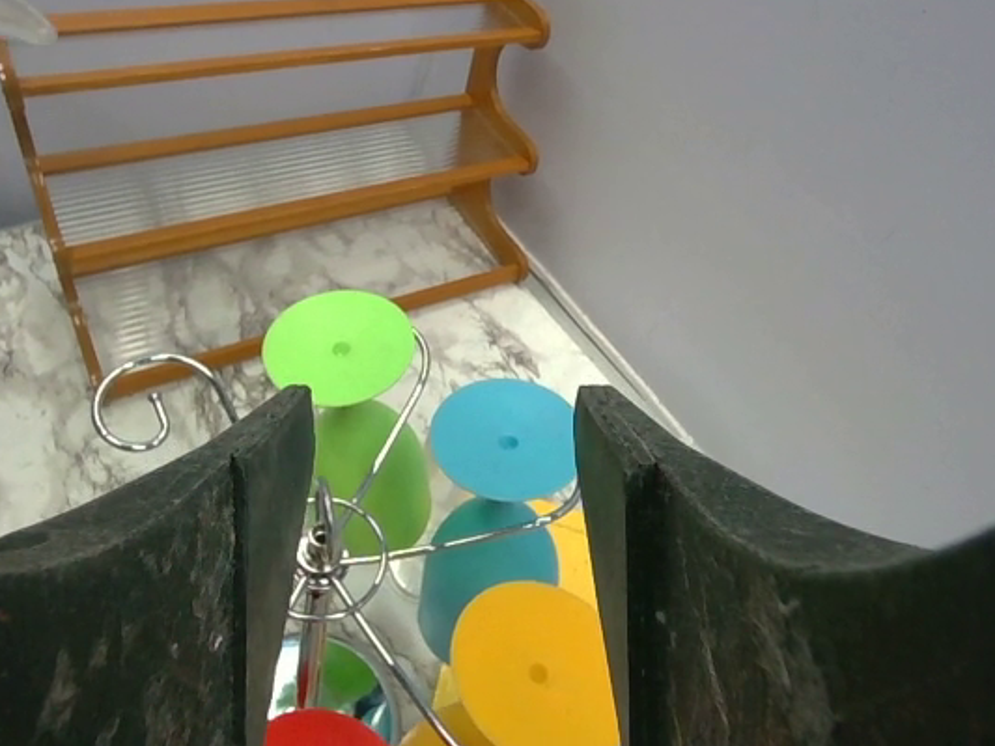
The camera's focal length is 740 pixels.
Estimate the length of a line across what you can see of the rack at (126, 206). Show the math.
Physical size ≈ 48.9 cm
Edge pixels: (40, 209), (497, 97)
Apparent size = √((497 - 40)² + (209 - 97)²) = 471 px
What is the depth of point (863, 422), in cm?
63.6
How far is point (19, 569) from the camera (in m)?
0.058
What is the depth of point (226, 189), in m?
0.723
